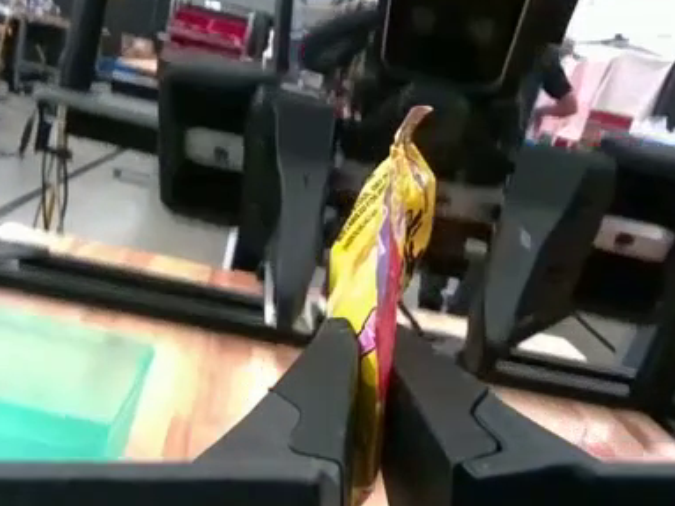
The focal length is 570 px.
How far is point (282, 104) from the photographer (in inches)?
6.91

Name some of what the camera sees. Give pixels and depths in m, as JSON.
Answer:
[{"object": "glossy yellow candy packet", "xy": [379, 274], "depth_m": 0.093}]

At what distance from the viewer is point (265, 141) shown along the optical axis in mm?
181

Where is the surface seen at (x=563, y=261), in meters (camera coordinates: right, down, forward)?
(0.066, 0.003, 0.172)

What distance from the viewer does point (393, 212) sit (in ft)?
0.326

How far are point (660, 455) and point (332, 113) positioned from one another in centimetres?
56.5

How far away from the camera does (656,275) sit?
0.194m

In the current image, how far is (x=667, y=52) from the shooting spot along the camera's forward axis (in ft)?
11.715

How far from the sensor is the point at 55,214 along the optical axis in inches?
39.89

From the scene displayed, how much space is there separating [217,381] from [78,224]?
285.5 centimetres

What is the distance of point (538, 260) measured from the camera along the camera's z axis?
0.495 ft

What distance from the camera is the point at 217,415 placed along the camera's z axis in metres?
0.441

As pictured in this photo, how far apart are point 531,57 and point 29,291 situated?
50.7 centimetres

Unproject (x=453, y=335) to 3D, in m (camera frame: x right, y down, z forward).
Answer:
(0.130, 0.093, 0.654)

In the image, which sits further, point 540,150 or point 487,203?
point 487,203

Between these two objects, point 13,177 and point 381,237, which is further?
point 13,177

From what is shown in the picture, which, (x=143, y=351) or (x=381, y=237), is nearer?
(x=381, y=237)

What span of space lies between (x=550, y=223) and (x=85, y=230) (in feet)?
10.287
